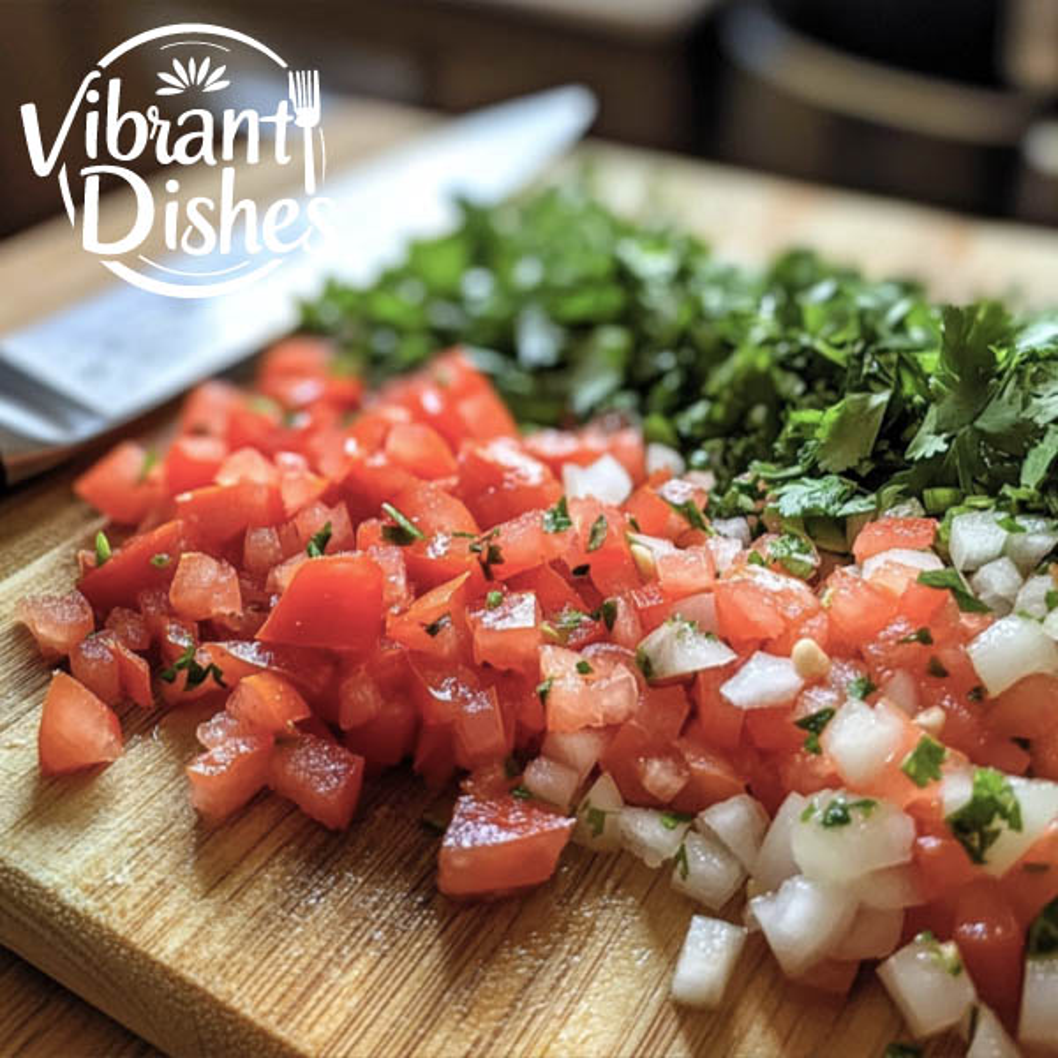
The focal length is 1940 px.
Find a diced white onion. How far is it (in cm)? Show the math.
Position in the image: (852, 840)
Endpoints: (792, 847), (914, 831)
Span in pixels = √((914 - 792)² + (847 - 831)²) = 123 px
True span ≈ 1.4 cm
Distance from the camera = focal length × true span / span in pixels = 1940 × 1.4 / 123 = 22.1 cm
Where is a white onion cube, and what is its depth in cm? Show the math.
Position in the image: (803, 921)
Endpoints: (767, 944), (847, 893)
Span in pixels = √((847 - 767)² + (944 - 893)²) = 95 px
True span ≈ 1.1 cm
Distance from the camera = focal length × true span / span in pixels = 1940 × 1.1 / 95 = 22.5 cm
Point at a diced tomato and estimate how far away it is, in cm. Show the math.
Position in the image: (991, 946)
Endpoints: (977, 880), (1009, 1025)
Span in pixels = √((1009 - 977)² + (1025 - 880)²) = 148 px
True span ≈ 1.6 cm
Distance from the camera = focal length × true span / span in pixels = 1940 × 1.6 / 148 = 21.0 cm
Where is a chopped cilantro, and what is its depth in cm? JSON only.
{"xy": [986, 813], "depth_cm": 21.2}
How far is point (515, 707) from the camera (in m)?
0.24
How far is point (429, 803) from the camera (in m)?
0.24
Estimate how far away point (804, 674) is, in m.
0.23
